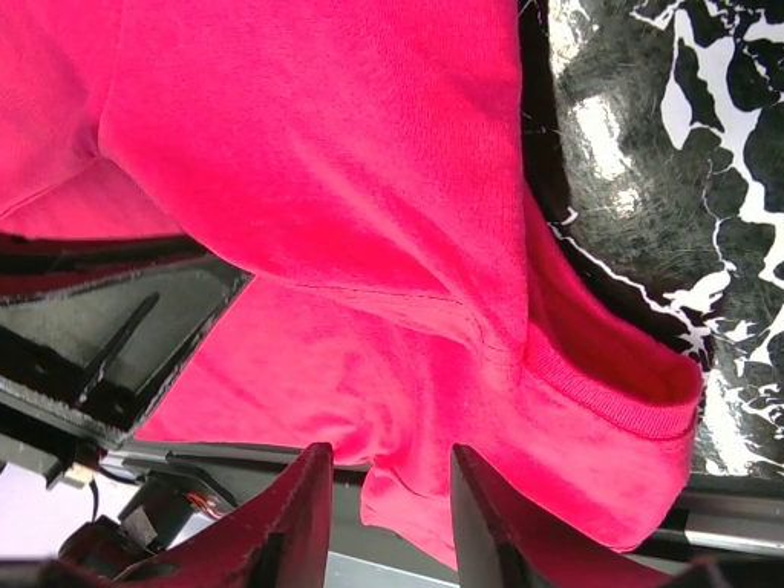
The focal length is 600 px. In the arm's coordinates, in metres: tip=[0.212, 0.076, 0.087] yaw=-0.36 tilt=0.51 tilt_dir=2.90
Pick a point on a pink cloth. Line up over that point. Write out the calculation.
Pink cloth: at (331, 144)
Going straight down, the gripper lands at: (479, 307)
Offset right in the picture ≈ -0.056 m
Offset up in the picture ≈ 0.030 m
Picture right, in the arm's axes = (cos(yaw), sin(yaw)) = (cos(-0.36), sin(-0.36)) = (0.936, -0.352)
Picture up, in the arm's axes = (-sin(yaw), cos(yaw)) = (0.352, 0.936)
Move = offset right × picture right + offset up × picture up = -0.056 × (0.936, -0.352) + 0.030 × (0.352, 0.936) = (-0.042, 0.048) m
Target = tip + move = (0.212, 0.076) + (-0.042, 0.048) = (0.170, 0.124) m
Length of the move = √((-0.042)² + 0.048²) = 0.064 m
Lined up before the move (within 0.02 m)? 0.064 ≥ 0.02, so no
